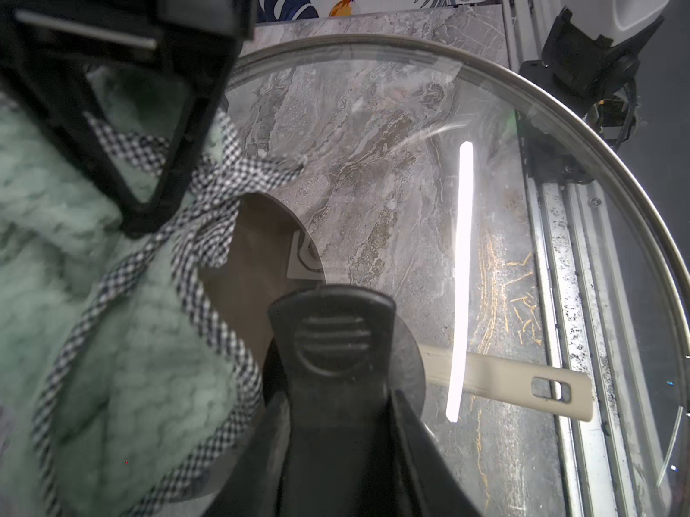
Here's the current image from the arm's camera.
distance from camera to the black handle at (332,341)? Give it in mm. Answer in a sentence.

The black handle at (332,341) lies at roughly 82 mm from the camera.

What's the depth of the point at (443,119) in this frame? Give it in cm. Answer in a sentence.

The point at (443,119) is at a depth of 43 cm.

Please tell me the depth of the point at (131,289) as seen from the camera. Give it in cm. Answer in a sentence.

The distance from the camera to the point at (131,289) is 11 cm.

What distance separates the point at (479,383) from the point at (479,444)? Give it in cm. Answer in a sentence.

The point at (479,444) lies at a distance from the point at (479,383) of about 13 cm.

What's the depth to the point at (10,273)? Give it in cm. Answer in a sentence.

In camera coordinates, the point at (10,273) has a depth of 10 cm.

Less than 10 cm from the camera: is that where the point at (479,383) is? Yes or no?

no

